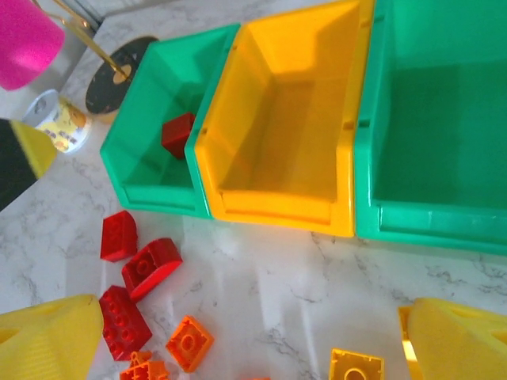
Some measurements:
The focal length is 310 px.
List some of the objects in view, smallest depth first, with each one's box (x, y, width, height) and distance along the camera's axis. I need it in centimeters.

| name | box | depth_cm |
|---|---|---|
| green plastic bin | [354, 0, 153, 254] | 24.6 |
| orange toy brick | [166, 316, 48, 57] | 25.9 |
| red toy brick | [99, 286, 53, 75] | 27.5 |
| pink desk lamp | [0, 0, 65, 90] | 27.7 |
| red toy brick | [122, 238, 60, 64] | 29.0 |
| yellow plastic bin | [196, 0, 178, 236] | 31.1 |
| red toy brick | [101, 211, 37, 51] | 32.5 |
| red toy brick | [162, 112, 33, 47] | 33.5 |
| green plastic bin | [101, 24, 138, 194] | 37.3 |

